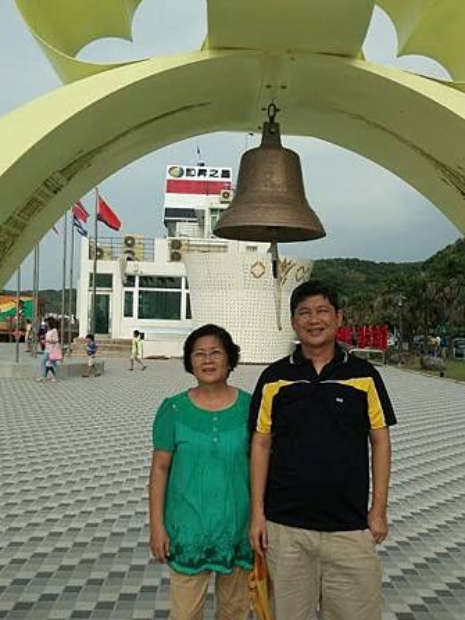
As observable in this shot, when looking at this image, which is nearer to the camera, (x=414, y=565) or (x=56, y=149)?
(x=56, y=149)

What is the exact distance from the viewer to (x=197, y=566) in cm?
299

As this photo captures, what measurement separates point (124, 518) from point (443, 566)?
3.06 m

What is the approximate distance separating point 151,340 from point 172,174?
16647 mm

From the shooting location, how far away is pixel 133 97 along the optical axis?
3053 millimetres

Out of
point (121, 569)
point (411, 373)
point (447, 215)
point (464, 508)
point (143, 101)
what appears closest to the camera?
point (143, 101)

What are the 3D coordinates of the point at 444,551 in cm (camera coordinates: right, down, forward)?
(185, 210, 589)

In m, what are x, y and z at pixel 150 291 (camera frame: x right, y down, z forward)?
(-4.39, -0.96, 37.31)

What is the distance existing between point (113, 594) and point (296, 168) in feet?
10.6

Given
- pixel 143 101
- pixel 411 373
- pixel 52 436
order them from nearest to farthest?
pixel 143 101
pixel 52 436
pixel 411 373

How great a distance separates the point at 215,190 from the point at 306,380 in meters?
44.6

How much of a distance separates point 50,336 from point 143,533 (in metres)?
13.5

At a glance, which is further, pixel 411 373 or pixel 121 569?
pixel 411 373

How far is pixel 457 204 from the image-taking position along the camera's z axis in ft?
11.7

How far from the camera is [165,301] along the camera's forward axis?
123ft

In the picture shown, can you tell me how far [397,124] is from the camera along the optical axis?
3298 millimetres

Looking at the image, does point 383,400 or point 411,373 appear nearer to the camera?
point 383,400

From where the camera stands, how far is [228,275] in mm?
27708

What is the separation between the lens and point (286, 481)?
2962 mm

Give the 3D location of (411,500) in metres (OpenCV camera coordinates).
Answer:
(2.04, 2.17, 7.76)

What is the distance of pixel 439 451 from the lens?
10798mm

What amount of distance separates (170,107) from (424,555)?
4.32m

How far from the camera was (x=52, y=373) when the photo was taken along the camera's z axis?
797 inches
